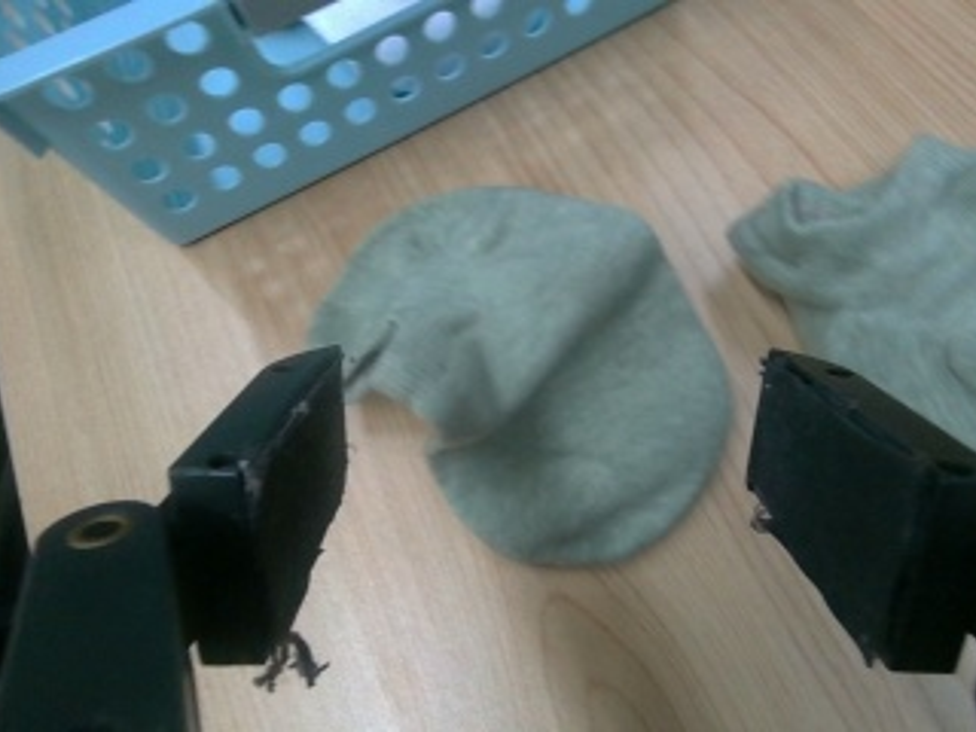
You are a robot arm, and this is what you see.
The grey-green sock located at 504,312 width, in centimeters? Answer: 7.8 cm
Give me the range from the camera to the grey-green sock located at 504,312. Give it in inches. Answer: 6.2 in
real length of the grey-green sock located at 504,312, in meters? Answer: 0.114 m
